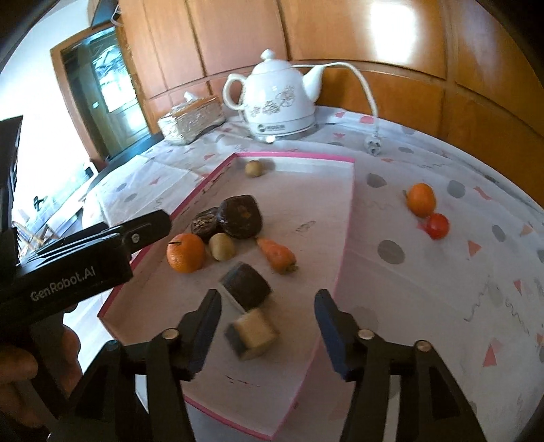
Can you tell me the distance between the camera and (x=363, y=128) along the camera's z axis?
0.368 meters

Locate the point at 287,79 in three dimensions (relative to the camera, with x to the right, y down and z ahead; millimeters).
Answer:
(37, -289, 305)

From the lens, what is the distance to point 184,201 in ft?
0.785

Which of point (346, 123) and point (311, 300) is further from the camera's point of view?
point (346, 123)

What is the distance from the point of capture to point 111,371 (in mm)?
48

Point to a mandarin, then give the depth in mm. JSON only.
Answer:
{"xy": [422, 200], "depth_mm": 184}

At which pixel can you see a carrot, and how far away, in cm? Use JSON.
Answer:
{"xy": [277, 260], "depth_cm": 17.0}

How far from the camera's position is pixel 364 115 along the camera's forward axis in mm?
352

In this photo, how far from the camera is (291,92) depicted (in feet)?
1.036

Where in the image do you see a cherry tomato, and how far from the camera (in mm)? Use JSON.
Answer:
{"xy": [438, 226], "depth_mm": 168}

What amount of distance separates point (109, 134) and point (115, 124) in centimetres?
21.5

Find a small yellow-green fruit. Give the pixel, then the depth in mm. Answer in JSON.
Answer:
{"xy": [222, 246], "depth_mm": 189}

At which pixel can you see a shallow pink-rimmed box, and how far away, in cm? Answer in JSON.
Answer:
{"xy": [292, 155], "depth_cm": 27.8}

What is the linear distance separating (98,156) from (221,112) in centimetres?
209.1

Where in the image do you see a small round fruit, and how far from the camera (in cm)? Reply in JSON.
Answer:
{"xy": [254, 168], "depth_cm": 28.5}

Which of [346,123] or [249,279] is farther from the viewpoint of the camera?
[346,123]

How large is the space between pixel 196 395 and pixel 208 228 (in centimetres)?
15.6

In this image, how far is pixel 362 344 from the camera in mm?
67

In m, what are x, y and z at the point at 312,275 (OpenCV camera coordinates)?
(0.039, 0.033, 0.175)

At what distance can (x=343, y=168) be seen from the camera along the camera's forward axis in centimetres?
24.9

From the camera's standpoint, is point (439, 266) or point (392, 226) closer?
point (439, 266)

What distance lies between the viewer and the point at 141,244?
10.4 centimetres

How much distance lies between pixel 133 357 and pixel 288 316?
0.385ft
